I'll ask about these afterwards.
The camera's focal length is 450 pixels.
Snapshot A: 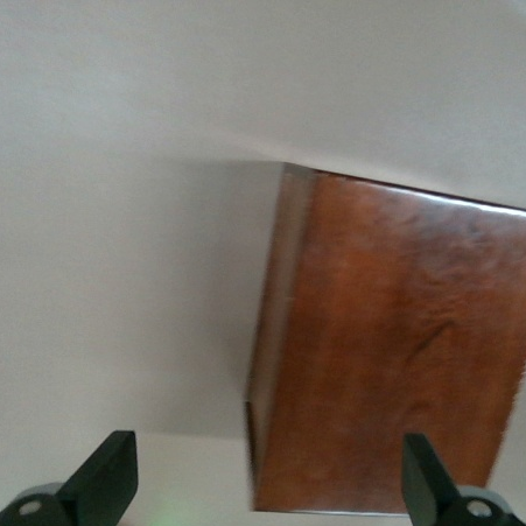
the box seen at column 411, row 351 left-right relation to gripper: right
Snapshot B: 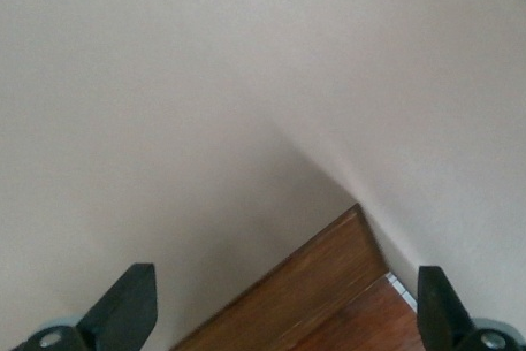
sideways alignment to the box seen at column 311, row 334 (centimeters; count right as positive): 0.7
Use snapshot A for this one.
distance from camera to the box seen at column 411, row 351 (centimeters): 43.7
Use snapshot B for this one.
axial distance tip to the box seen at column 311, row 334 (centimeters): 23.4
